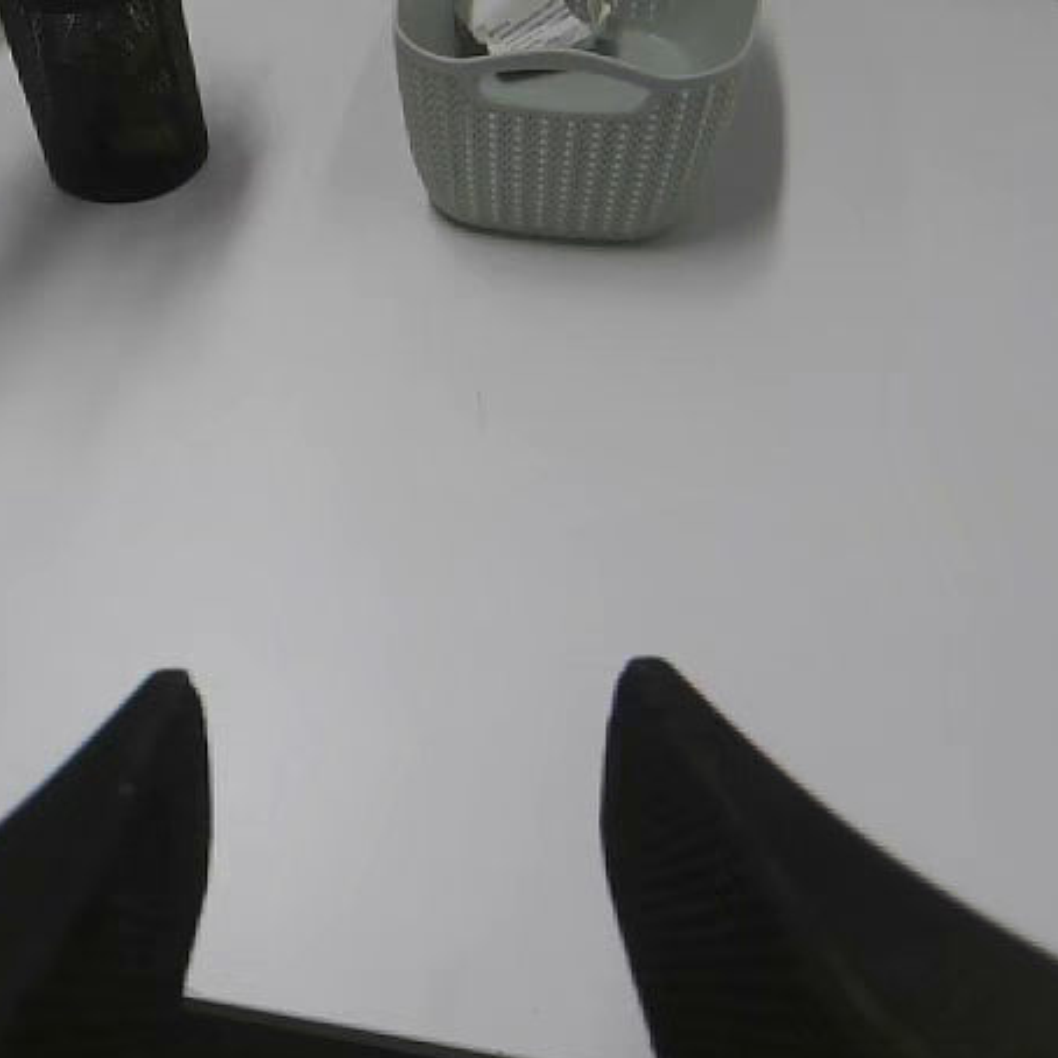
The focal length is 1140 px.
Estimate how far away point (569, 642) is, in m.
0.39
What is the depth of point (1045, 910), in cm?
33.2
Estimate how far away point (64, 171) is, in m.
0.54
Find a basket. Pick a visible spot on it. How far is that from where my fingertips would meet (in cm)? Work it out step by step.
Where the fingertips would meet: at (411, 756), depth ~ 12.1 cm
Basket: at (581, 145), depth ~ 46.4 cm
Forward = object depth - fingertip depth = 46.4 - 12.1 = 34.3 cm
Right of the fingertips ~ 6.5 cm
Down from the fingertips ~ -17.6 cm
Straight-line distance = sqrt(forward**2 + right**2 + down**2) = sqrt(34.3**2 + 6.5**2 + (-17.6)**2) = 39.1 cm
